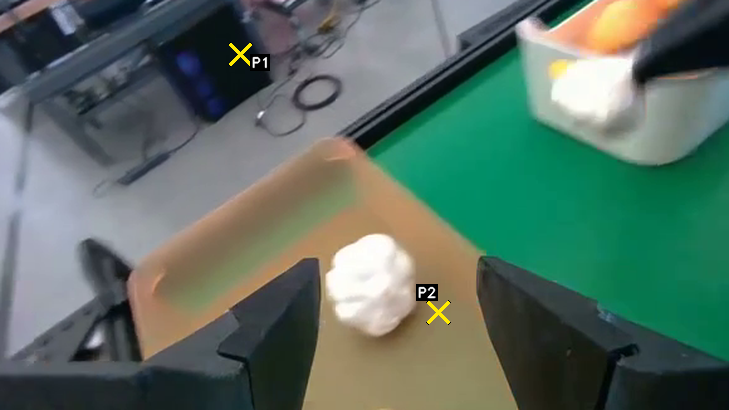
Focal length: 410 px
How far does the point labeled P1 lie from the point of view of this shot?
The distance between the lens and the point labeled P1 is 2.26 metres.

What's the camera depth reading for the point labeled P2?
The scene depth at the point labeled P2 is 0.27 metres.

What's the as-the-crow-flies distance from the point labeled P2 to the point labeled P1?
The point labeled P1 lies at a distance from the point labeled P2 of about 2.31 metres.

